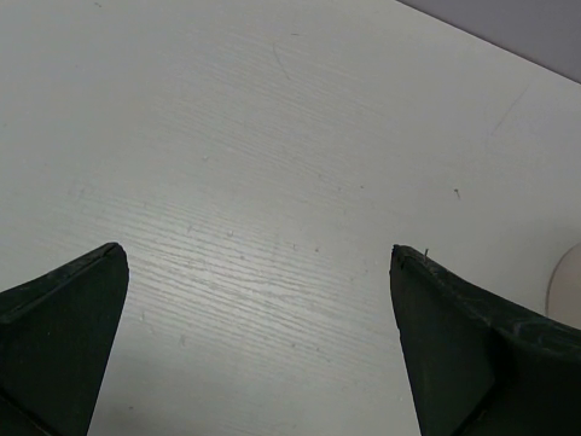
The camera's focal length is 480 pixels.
(1) Okay, the spot at (74, 196) versus the spot at (381, 232): which one's closer to the camera?
[A] the spot at (74, 196) [B] the spot at (381, 232)
Solution: A
(2) Looking at this photo, what's the depth of the spot at (313, 85)?
[A] 0.40 meters [B] 0.18 meters
Solution: A
(3) camera-to-spot at (225, 144) minus camera-to-spot at (431, 298)?
[A] 0.49 meters [B] 0.26 meters [C] 0.13 meters [D] 0.07 meters
Solution: B
(4) So how far away from us is the spot at (221, 145) in this picture?
[A] 0.37 meters [B] 0.22 meters
Solution: A
(5) Please report the distance between the lens and the spot at (463, 4).
[A] 0.66 meters [B] 0.43 meters
Solution: B
